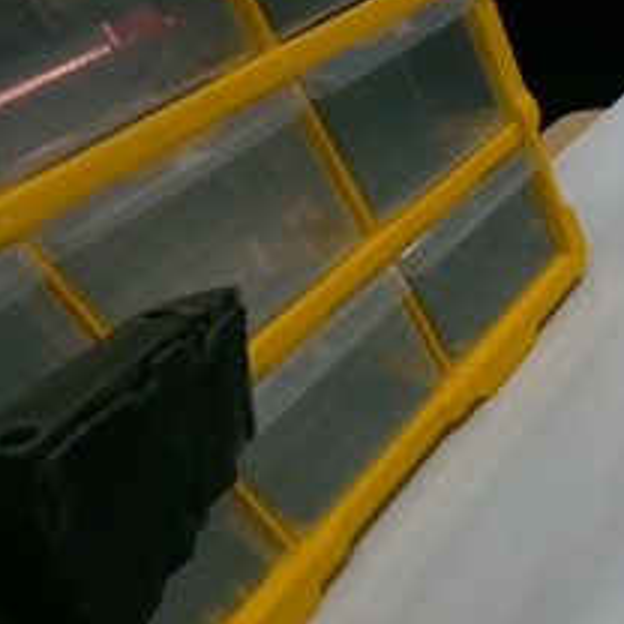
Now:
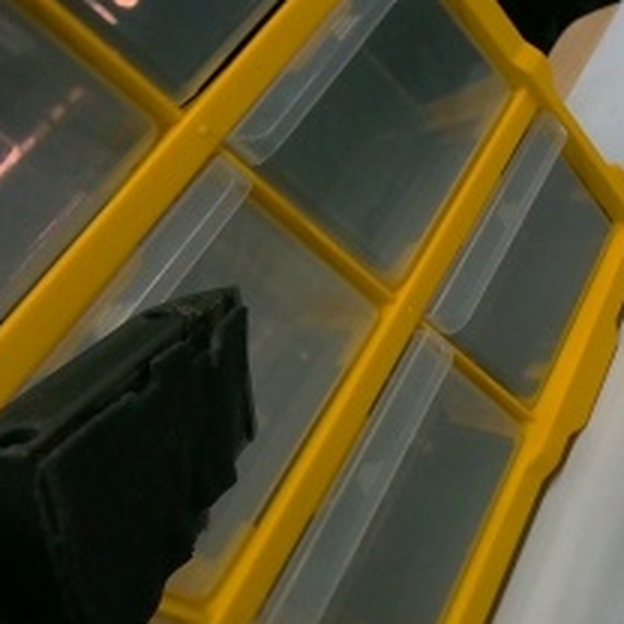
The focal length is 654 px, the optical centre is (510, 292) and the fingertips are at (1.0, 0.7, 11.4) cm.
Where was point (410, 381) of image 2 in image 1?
[369, 299]
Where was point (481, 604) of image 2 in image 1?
[373, 498]
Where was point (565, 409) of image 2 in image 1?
[479, 375]
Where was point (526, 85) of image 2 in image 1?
[517, 121]
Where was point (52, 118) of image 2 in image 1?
[165, 23]
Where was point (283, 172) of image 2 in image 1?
[329, 112]
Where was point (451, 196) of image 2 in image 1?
[438, 179]
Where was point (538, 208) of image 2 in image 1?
[502, 211]
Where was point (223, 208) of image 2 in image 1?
[280, 119]
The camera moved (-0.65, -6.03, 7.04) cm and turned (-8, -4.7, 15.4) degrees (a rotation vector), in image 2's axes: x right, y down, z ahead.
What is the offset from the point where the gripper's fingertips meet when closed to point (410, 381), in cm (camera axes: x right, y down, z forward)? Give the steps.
Same point in image 1: (369, 299)
Lens distortion: small
With the camera's turn undone = (369, 299) rotated by (8, 4.7, -15.4) degrees = (418, 239)
Parallax in y = 239 - 381 = -142 px
Pixels from centre = 239 - 292 = -53 px
Depth = (focal length * move down - pixels from centre * move ahead) / parallax = (654 * (-6.03) - (-53) * 7.04) / (-142) = (-3943.62 - (-373.12)) / (-142) = -3570.5 / (-142) = 25.1 cm
Right of the camera = (x - centre x) * depth / focal length = (410 - 510) * 25.1 / 654 = -3.8 cm
Down from the camera = (y - centre y) * depth / focal length = (381 - 292) * 25.1 / 654 = 3.4 cm
From the fingertips = (right, down, depth) - fingertips = (-3.8, 3.4, 25.1) - (1.0, 0.7, 11.4) = (-4.8, 2.7, 13.7) cm
Between the fingers? no
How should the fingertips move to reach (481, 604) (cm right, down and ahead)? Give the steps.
Same point in image 1: (373, 498)
Lens distortion: small
With the camera's turn undone = (373, 498) rotated by (8, 4.7, -15.4) degrees = (476, 421)
Parallax in y = 421 - 604 = -183 px
Pixels from centre = 421 - 292 = 129 px
Depth = (focal length * move down - pixels from centre * move ahead) / parallax = (654 * (-6.03) - 129 * 7.04) / (-183) = (-3943.62 - 908.16) / (-183) = -4851.78 / (-183) = 26.5 cm
Right of the camera ≈ -1.2 cm
Down from the camera ≈ 12.8 cm
From the fingertips = (right, down, depth) - fingertips = (-1.2, 12.8, 26.5) - (1.0, 0.7, 11.4) = (-2.2, 12.1, 15.1) cm
Between the fingers? no
